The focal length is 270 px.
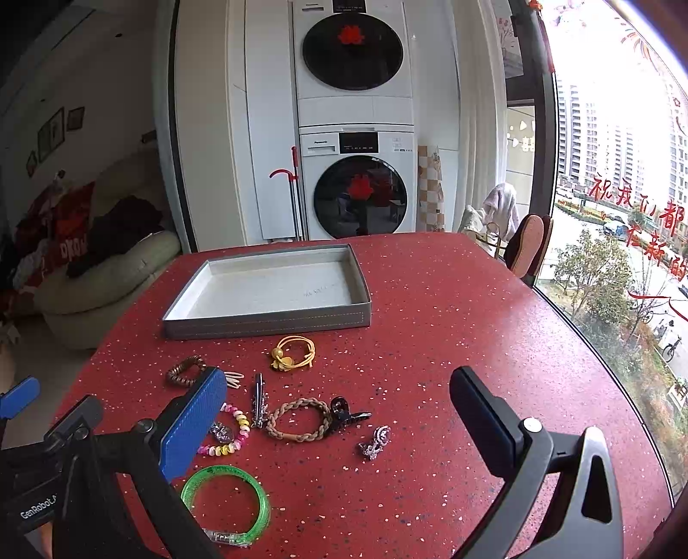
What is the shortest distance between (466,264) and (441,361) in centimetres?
28.4

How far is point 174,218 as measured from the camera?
106.7 centimetres

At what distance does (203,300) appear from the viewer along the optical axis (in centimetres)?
41.8

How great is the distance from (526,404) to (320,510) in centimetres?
22.2

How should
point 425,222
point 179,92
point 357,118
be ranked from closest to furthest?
point 179,92
point 357,118
point 425,222

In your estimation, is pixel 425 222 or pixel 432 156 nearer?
pixel 432 156

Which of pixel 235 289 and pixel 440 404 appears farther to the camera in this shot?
pixel 235 289

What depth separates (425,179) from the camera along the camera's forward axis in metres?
1.317

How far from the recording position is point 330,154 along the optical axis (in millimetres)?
1193

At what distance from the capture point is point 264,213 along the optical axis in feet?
4.537

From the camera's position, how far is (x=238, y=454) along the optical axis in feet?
0.633

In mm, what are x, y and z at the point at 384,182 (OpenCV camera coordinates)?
(249, -579, 1276)

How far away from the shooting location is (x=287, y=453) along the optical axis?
196mm

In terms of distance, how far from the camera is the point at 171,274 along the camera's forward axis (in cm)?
53.7

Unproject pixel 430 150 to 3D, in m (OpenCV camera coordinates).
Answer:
(0.517, -0.789, 1.238)

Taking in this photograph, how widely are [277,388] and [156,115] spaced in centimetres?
131.0

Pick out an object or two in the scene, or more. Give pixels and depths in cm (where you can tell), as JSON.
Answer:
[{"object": "yellow cord band", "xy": [293, 353]}, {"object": "green bangle", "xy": [226, 503]}, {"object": "sparkly clip", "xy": [375, 442], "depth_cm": 19.0}, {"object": "braided band", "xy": [299, 419]}, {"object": "narrow metal clip", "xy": [258, 400], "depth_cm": 23.8}, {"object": "grey tray", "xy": [267, 320], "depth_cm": 32.2}]

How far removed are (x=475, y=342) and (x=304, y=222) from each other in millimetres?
1212
